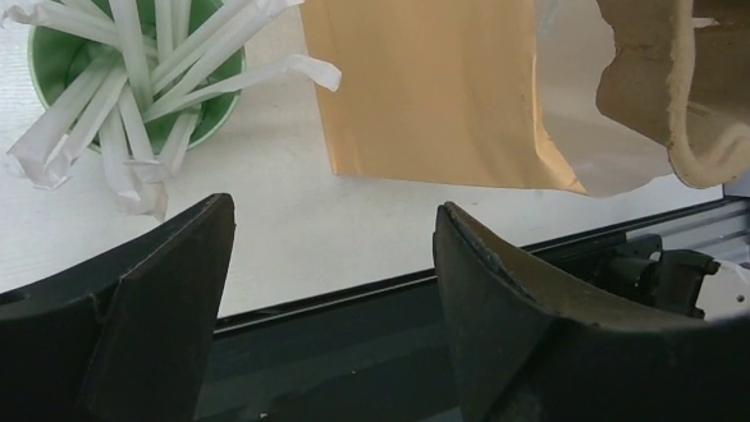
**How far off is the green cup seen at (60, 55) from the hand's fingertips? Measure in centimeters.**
Roughly 21.2 centimeters.

